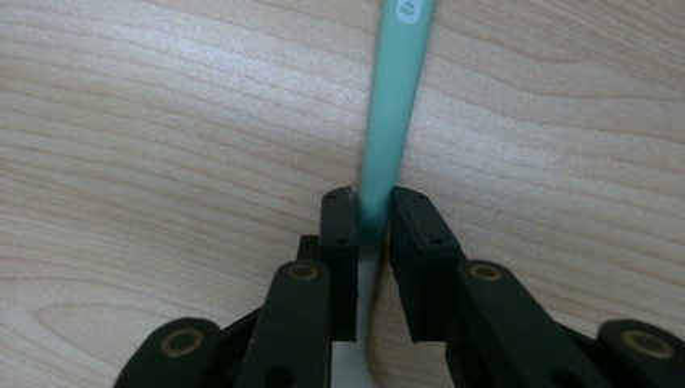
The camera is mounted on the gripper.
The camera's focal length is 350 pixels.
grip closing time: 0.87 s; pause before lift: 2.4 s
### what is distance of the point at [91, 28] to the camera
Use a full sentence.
The z-distance from the camera to the point at [91, 28] is 0.107 m.

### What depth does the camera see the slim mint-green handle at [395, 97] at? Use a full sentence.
In this image, the depth of the slim mint-green handle at [395, 97] is roughly 0.085 m.

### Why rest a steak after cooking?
To help it keep its juices

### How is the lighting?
Fairly dim, with a soft sheen

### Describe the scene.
A black two-fingered gripper reaches in from the bottom of the view, with its jaws on either side of a slim utensil. The utensil has a mint-green handle and a pale lower part. It lies on a light surface with a wood-grain look.

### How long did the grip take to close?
The grip took 0.87 s to close.

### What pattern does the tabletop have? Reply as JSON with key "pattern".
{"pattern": "wood grain"}

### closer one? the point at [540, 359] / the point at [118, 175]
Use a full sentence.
The point at [540, 359] and the point at [118, 175] differ in depth, and the closer of them is the point at [540, 359].

